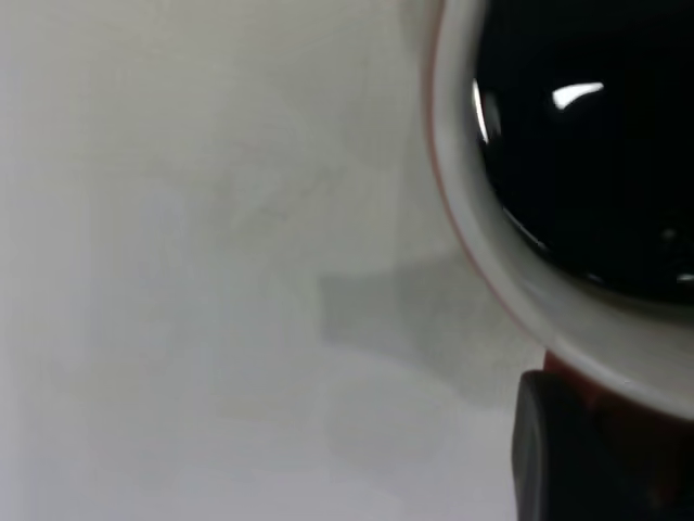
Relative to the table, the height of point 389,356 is 0 millimetres.
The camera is 186 millimetres above the table.
